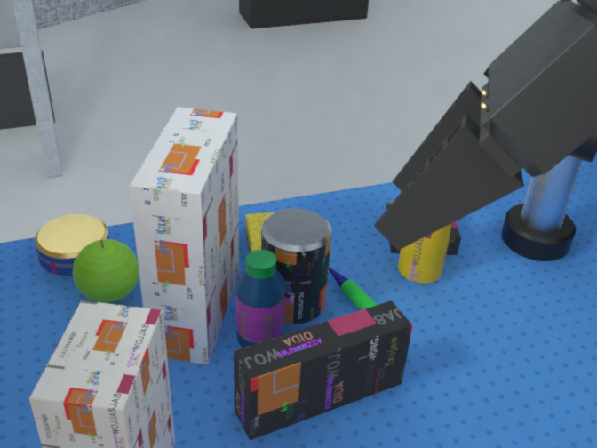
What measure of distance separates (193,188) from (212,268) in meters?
0.111

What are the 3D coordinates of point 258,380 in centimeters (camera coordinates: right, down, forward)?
(-3.4, 13.6, 62.8)

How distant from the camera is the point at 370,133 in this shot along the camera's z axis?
257.3 cm

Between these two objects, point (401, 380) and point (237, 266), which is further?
point (237, 266)

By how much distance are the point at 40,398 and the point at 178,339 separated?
243 mm

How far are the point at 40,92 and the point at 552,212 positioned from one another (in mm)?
1647

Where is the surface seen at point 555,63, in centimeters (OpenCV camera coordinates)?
(9.0, -5.6, 25.6)

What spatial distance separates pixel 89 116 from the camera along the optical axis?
8.504 ft

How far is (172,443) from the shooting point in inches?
25.83

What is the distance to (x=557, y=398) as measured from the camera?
28.74 inches

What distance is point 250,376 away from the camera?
2.049 ft

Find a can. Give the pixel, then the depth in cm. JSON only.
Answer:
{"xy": [67, 241], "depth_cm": 84.1}

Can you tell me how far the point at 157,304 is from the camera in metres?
0.703

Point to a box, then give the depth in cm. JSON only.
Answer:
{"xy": [189, 228], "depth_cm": 64.1}

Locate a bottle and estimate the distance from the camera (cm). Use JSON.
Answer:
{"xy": [259, 300], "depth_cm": 71.6}

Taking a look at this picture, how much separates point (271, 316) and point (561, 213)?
1.285 ft

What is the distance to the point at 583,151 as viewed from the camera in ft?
2.663

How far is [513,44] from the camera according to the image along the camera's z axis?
380 mm

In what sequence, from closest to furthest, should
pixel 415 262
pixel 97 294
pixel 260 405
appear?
1. pixel 260 405
2. pixel 97 294
3. pixel 415 262

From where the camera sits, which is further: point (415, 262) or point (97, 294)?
point (415, 262)
